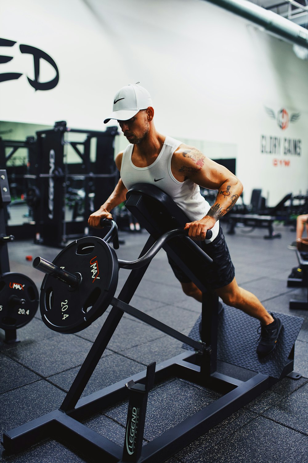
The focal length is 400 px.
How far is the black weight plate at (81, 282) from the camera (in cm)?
140.2
